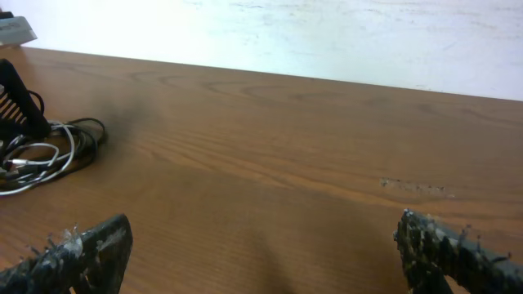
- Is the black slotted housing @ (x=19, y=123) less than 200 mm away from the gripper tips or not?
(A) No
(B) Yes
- (A)
